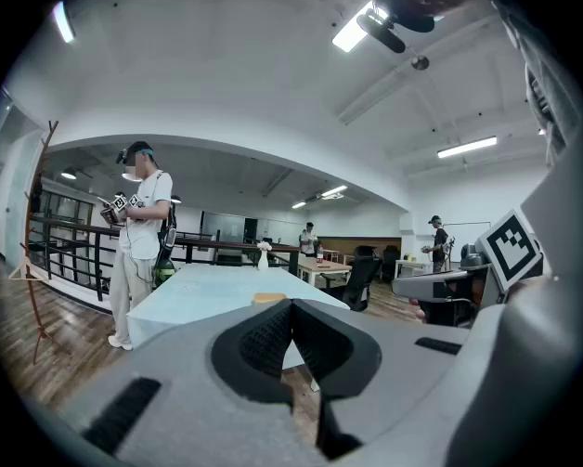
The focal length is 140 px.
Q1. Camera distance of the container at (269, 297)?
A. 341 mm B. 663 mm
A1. B

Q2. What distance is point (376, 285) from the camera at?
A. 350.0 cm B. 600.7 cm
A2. A

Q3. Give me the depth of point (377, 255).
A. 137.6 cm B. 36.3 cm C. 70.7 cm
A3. A

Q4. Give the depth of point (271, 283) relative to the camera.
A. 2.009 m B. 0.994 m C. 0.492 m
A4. B

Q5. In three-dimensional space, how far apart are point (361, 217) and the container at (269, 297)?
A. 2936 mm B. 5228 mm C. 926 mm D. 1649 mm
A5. B

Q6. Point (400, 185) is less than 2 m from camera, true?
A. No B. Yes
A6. A

